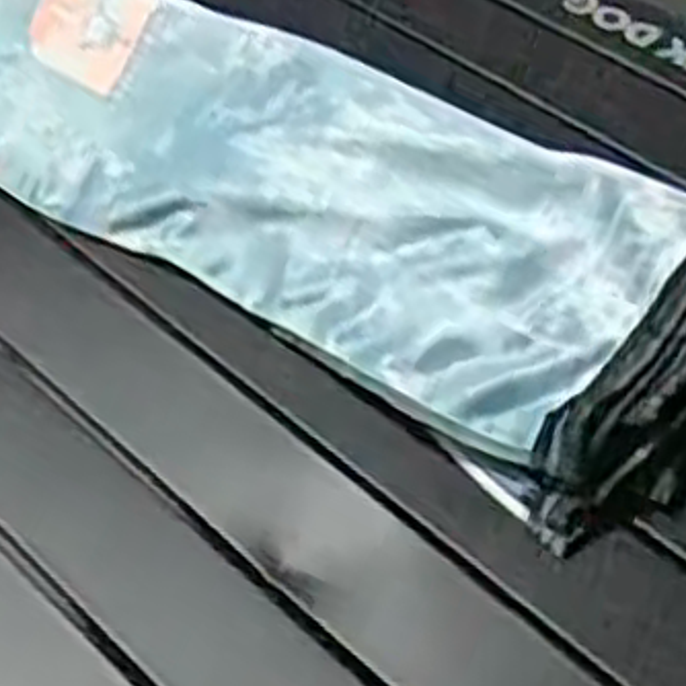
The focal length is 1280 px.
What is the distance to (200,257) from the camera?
0.584m

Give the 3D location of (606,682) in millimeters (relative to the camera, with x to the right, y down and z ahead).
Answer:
(94, 121, 457)

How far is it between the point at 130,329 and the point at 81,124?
131mm

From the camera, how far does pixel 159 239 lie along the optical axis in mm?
594

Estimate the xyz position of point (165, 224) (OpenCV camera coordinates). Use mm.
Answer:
(-82, -55, 596)

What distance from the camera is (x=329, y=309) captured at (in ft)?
1.796

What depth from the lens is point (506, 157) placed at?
58.7 cm

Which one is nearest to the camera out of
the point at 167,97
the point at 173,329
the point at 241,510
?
the point at 241,510

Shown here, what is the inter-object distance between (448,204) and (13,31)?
262 millimetres

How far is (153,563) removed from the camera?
49.2 cm

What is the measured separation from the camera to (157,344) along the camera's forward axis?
0.569 m

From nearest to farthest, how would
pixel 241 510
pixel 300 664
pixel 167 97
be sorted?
pixel 300 664 < pixel 241 510 < pixel 167 97

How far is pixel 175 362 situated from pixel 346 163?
0.400 feet

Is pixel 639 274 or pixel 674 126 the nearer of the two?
pixel 639 274

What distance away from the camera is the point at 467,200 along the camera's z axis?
0.571 m

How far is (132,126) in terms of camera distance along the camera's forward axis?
2.094 ft

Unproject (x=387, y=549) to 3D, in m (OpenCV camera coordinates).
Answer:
(0.017, 0.080, 0.494)

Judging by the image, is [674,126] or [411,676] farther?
[674,126]

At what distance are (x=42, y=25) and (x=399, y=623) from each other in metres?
0.378

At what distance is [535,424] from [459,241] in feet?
0.325

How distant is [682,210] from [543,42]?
0.643 feet

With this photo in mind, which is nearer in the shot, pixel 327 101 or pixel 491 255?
pixel 491 255

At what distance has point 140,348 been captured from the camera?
0.569 metres
